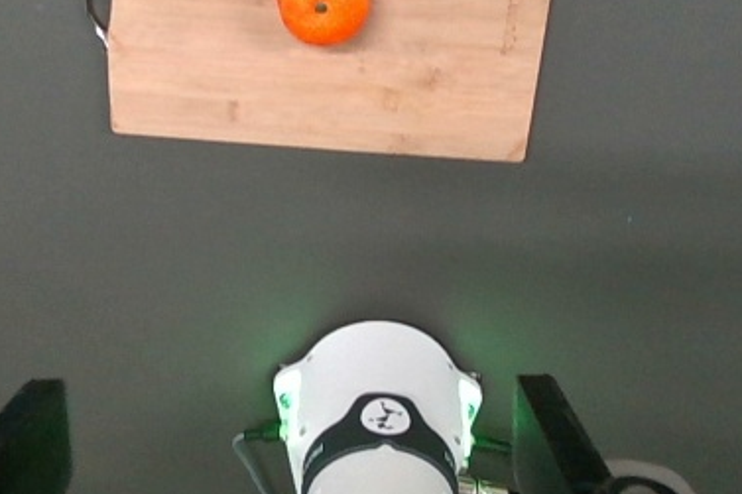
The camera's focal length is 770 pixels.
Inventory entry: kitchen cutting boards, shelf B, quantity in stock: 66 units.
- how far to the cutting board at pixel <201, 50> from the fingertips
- 44.8 centimetres.
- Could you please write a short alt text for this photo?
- An orange fruit sits on a wooden board on a grey surface, with a white robotic device with green lights below.
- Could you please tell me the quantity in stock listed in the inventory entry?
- 66 units
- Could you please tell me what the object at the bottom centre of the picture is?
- It appears to be part of a white robotic device with a black band and glowing green lights.
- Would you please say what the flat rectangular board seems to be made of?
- It seems to be made of light-coloured wood or bamboo.
